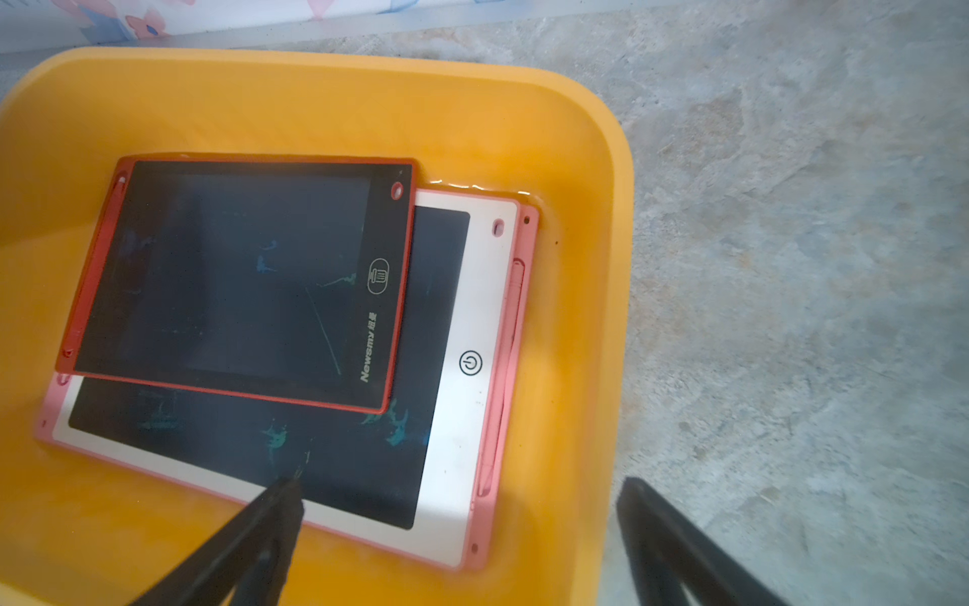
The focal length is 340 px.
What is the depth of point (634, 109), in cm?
21.4
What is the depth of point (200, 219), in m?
0.22
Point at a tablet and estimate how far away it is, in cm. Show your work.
Position in the image: (240, 291)
Edge pixels: (222, 393), (251, 156)
Size in the image = sqrt((251 - 222)^2 + (393 - 156)^2) = 239 px
Actual size: about 14.0 cm
Distance = focal length * actual size / size in the image = 340 * 14.0 / 239 = 19.9 cm
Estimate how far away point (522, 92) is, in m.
0.14
